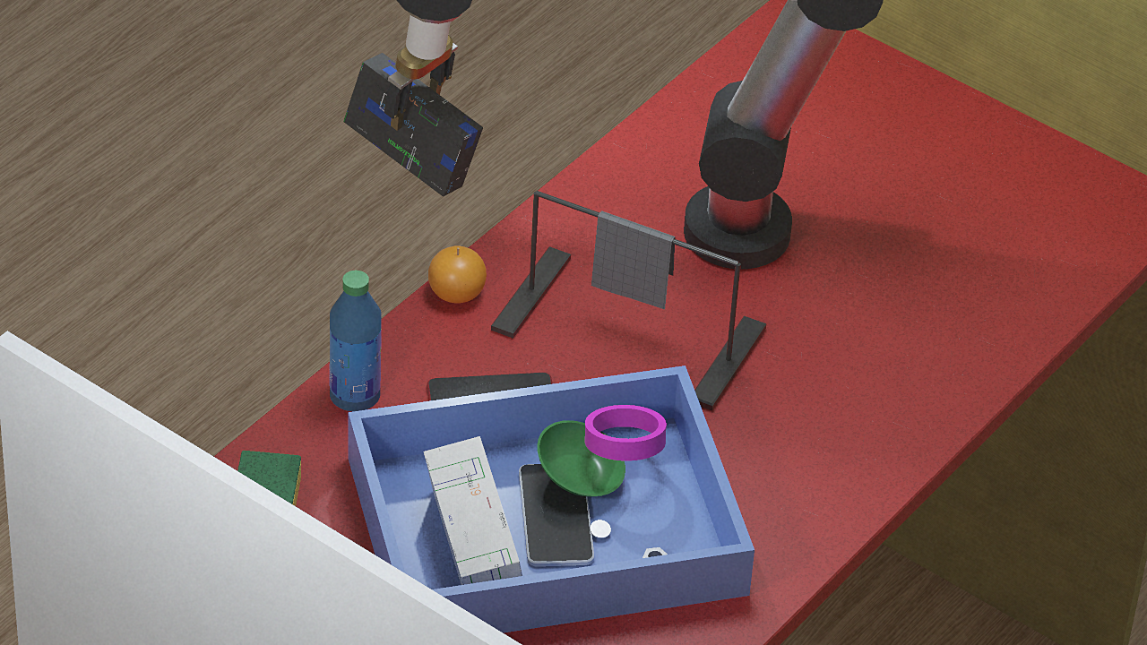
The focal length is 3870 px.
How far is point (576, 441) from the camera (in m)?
4.483
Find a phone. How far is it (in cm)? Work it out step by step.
Position in the image: (554, 521)
Opposite edges: (524, 517), (589, 511)
Size in pixels = sqrt((589 - 524)^2 + (517 - 511)^2) = 65 px
Physical size: about 7.5 cm
Distance from the camera = focal length * physical size / size in pixels = 3870 * 7.5 / 65 = 446.5 cm
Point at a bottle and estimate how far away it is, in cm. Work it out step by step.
Position in the image: (355, 346)
Opposite edges: (330, 340), (380, 340)
Size in pixels = 380 - 330 = 50 px
Physical size: about 5.8 cm
Distance from the camera = focal length * physical size / size in pixels = 3870 * 5.8 / 50 = 448.9 cm
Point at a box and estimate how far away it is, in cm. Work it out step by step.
Position in the image: (471, 512)
Opposite edges: (443, 522), (501, 505)
Size in pixels = sqrt((501 - 443)^2 + (522 - 505)^2) = 60 px
Physical size: about 6.8 cm
Distance from the camera = focal length * physical size / size in pixels = 3870 * 6.8 / 60 = 438.6 cm
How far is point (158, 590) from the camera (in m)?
4.078
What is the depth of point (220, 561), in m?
3.966
